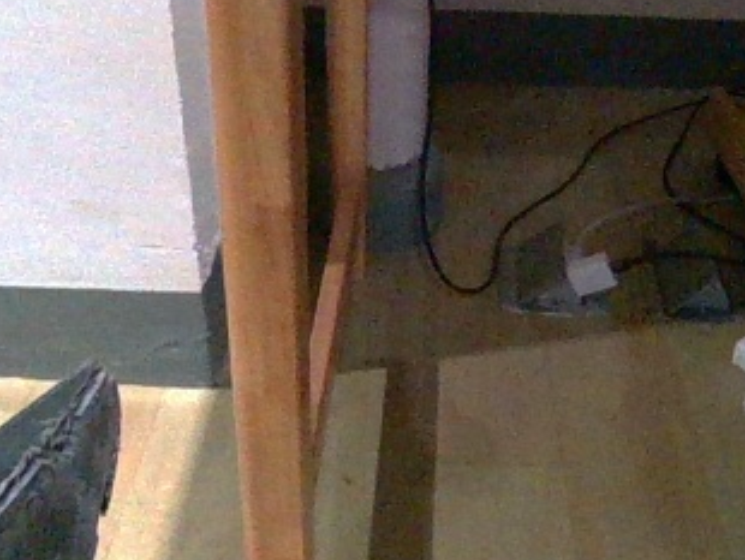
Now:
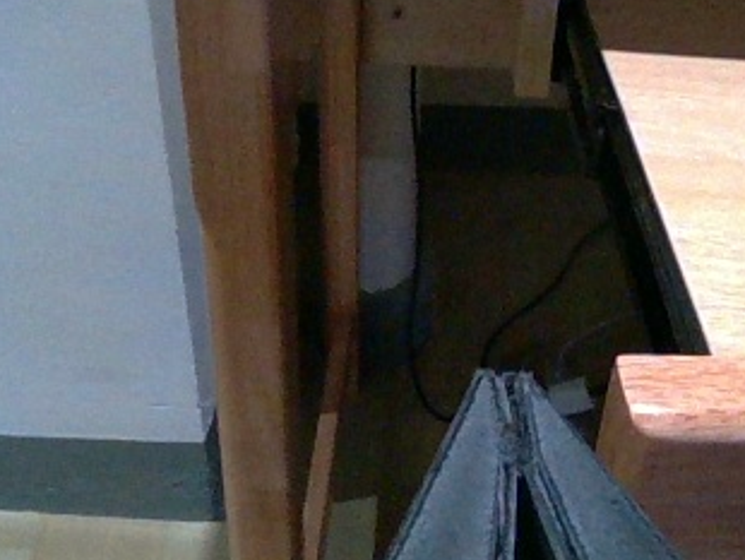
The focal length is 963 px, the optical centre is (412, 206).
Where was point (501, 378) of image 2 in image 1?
on the gripper
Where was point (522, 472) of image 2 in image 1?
on the gripper
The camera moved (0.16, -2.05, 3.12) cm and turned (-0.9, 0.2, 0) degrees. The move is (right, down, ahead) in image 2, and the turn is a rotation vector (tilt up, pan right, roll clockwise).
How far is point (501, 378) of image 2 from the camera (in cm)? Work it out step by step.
Same point in image 1: it moves with the camera, so can't triangulate
Estimated depth ≈ 9.7 cm
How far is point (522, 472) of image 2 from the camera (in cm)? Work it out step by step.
Same point in image 1: it moves with the camera, so can't triangulate
Estimated depth ≈ 8.3 cm
